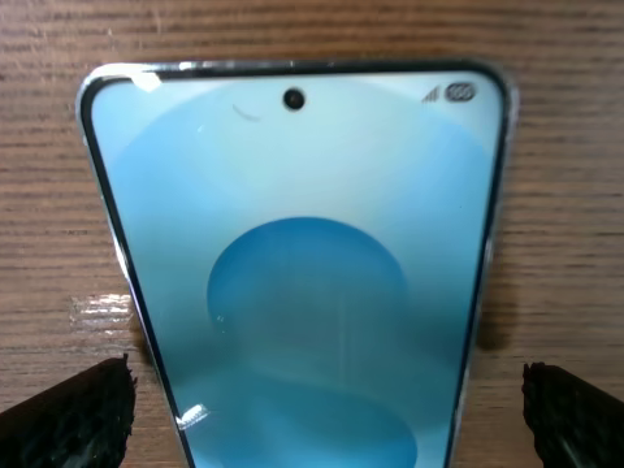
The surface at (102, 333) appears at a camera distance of 103 millimeters.
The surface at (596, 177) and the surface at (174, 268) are 88 millimeters apart.
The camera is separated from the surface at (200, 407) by 104 millimeters.
